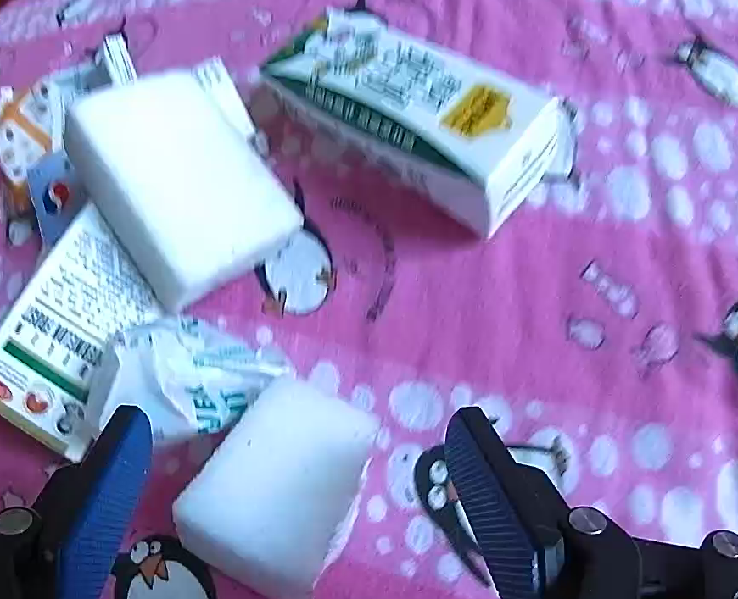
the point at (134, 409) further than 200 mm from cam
No
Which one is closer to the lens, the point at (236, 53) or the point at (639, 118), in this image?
The point at (639, 118)
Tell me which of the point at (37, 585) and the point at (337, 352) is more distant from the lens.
The point at (337, 352)
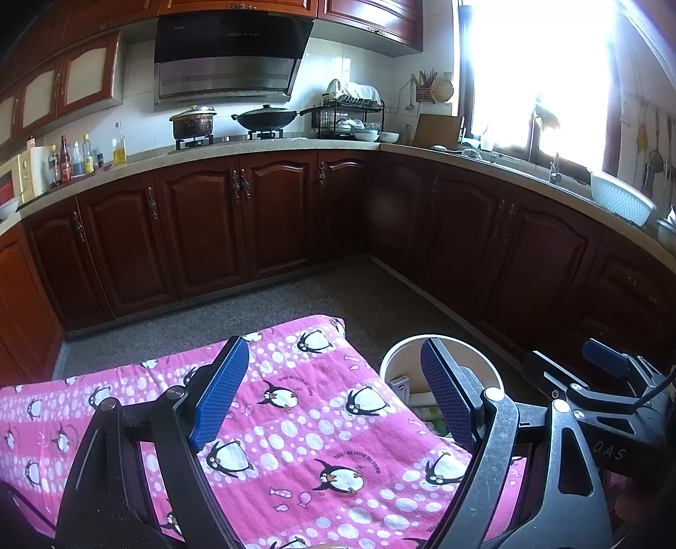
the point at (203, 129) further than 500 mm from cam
Yes
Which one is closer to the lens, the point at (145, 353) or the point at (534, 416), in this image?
The point at (534, 416)
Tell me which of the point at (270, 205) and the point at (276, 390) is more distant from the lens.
The point at (270, 205)
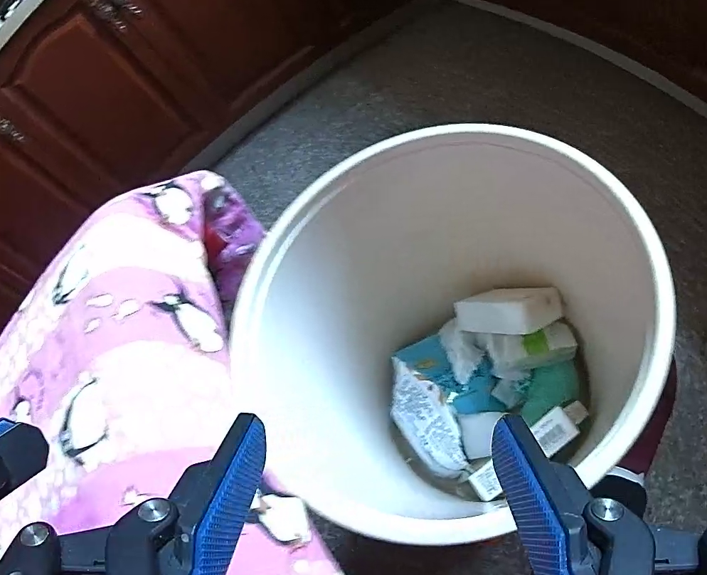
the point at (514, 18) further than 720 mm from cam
Yes
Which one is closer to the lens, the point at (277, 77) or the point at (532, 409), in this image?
The point at (532, 409)
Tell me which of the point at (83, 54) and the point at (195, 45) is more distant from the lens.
The point at (195, 45)
